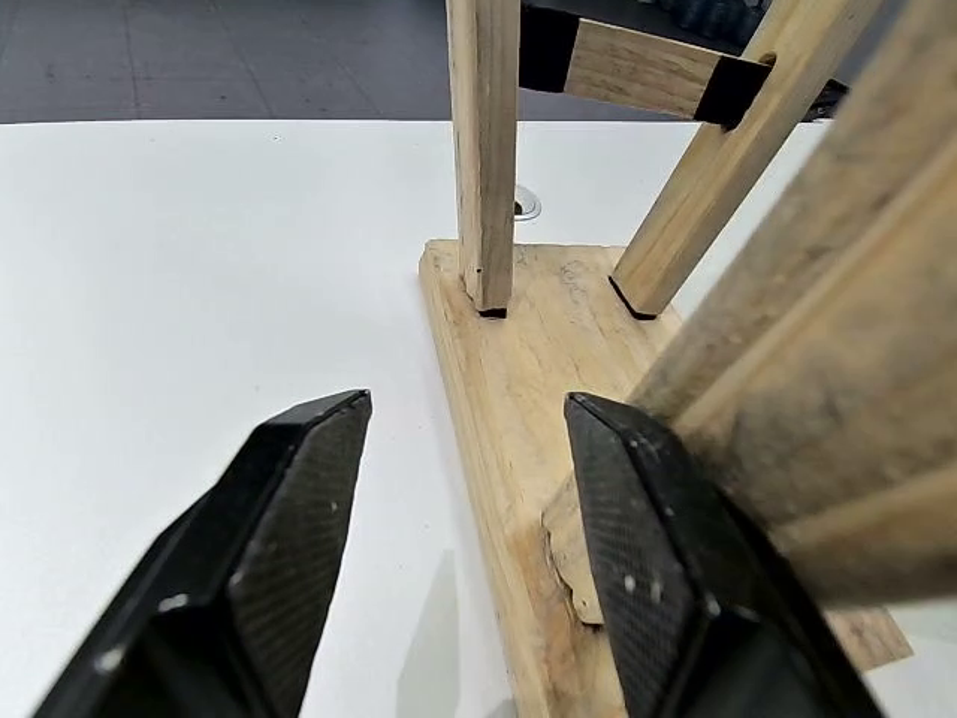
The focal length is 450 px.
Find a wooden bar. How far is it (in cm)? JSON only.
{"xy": [483, 26], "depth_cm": 15.9}
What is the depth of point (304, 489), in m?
0.068
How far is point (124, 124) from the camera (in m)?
0.296
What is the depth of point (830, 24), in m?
0.170
